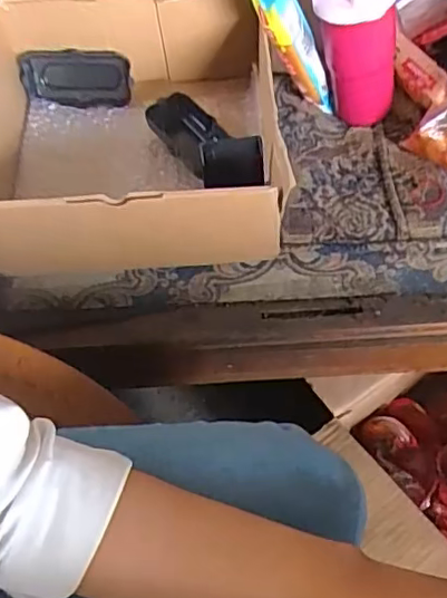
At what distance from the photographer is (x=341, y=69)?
62.4cm

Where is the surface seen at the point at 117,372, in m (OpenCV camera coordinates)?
(-0.108, 0.075, 0.634)

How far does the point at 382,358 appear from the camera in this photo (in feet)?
2.056

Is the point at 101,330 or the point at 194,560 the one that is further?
the point at 101,330

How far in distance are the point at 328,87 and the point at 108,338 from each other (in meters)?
0.352

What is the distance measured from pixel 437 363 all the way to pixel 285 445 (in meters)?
0.303

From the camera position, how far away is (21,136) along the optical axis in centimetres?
67.5

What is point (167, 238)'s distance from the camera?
0.529 metres

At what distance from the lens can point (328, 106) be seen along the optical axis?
69.4 centimetres

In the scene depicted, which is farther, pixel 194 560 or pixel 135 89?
pixel 135 89

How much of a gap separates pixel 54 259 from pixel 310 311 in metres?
0.243

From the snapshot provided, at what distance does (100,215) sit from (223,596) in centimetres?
31.0

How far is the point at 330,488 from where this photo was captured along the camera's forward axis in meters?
0.379

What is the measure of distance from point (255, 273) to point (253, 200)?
0.375 ft

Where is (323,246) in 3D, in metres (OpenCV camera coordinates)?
(0.093, -0.048, 0.584)

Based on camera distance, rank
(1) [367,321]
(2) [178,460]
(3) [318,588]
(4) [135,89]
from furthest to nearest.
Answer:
1. (4) [135,89]
2. (1) [367,321]
3. (2) [178,460]
4. (3) [318,588]

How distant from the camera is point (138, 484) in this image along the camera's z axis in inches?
13.64

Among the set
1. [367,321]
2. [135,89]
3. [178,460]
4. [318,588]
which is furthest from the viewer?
[135,89]

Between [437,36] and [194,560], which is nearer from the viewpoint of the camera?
[194,560]

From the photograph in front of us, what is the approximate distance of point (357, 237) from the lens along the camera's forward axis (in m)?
0.588

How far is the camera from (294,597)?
0.995ft

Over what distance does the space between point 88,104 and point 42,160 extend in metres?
0.077

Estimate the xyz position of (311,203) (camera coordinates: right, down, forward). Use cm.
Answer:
(8.6, -9.1, 61.5)
